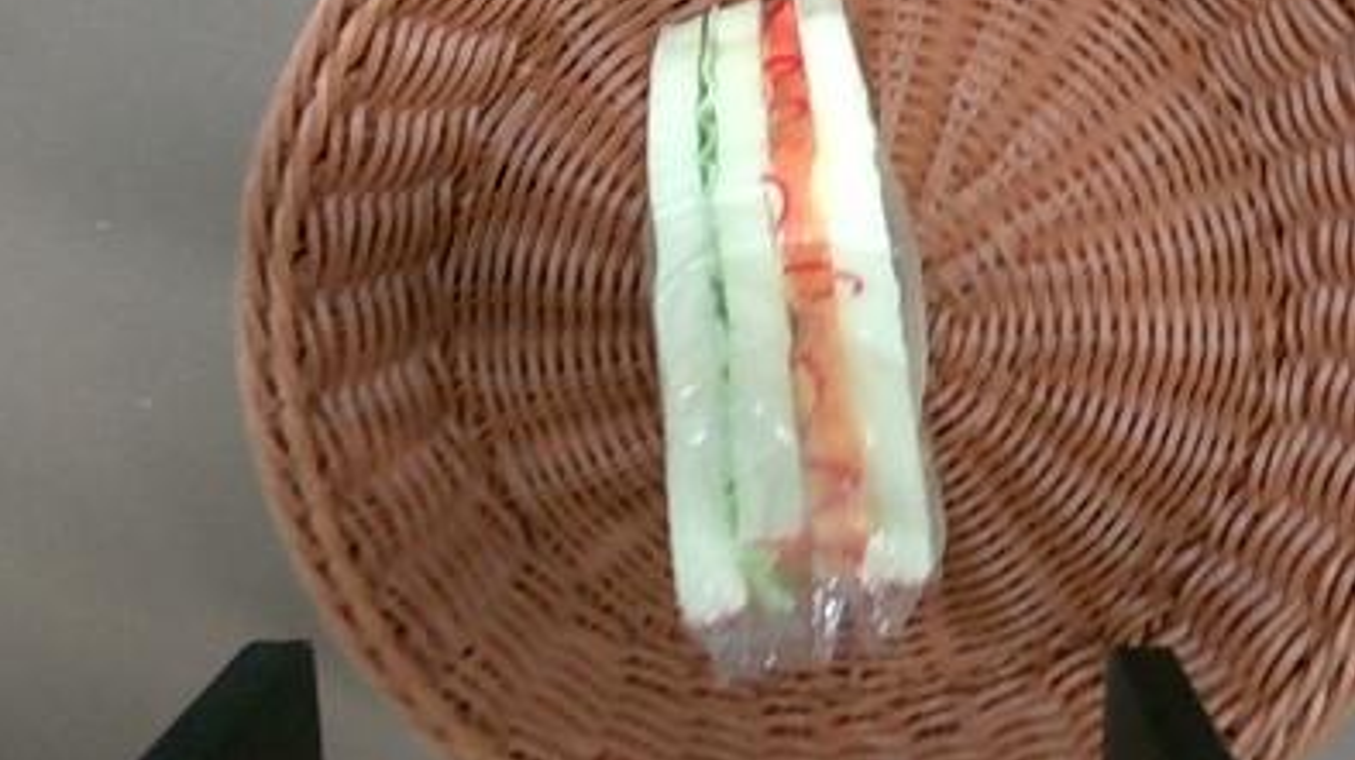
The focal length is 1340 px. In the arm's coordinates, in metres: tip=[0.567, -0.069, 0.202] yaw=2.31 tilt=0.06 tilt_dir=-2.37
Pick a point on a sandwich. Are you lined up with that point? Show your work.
Sandwich: pixel (785, 328)
Where the gripper would land: (753, 475)
Error right in the picture ≈ 0.007 m
Error up in the picture ≈ 0.024 m
Picture right, in the arm's axes = (cos(yaw), sin(yaw)) = (cos(2.31), sin(2.31)) = (-0.674, 0.739)
Picture up, in the arm's axes = (-sin(yaw), cos(yaw)) = (-0.739, -0.674)
Move = error right × picture right + error up × picture up = 0.007 × (-0.674, 0.739) + 0.024 × (-0.739, -0.674) = (-0.022, -0.011) m
Goal = tip + move = (0.567, -0.069) + (-0.022, -0.011) = (0.545, -0.080) m
Distance to move = √((-0.022)² + (-0.011)²) = 0.025 m
Lined up (within 0.02 m)? 0.025 ≥ 0.02, so no
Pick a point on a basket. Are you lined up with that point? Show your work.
Basket: pixel (1226, 15)
Where the gripper would land: (753, 475)
Error right in the picture ≈ 0.113 m
Error up in the picture ≈ 0.087 m
Picture right, in the arm's axes = (cos(yaw), sin(yaw)) = (cos(2.31), sin(2.31)) = (-0.674, 0.739)
Picture up, in the arm's axes = (-sin(yaw), cos(yaw)) = (-0.739, -0.674)
Move = error right × picture right + error up × picture up = 0.113 × (-0.674, 0.739) + 0.087 × (-0.739, -0.674) = (-0.140, 0.025) m
Goal = tip + move = (0.567, -0.069) + (-0.140, 0.025) = (0.427, -0.044) m
Distance to move = √((-0.140)² + 0.025²) = 0.142 m
Lined up (within 0.02 m)? 0.142 ≥ 0.02, so no
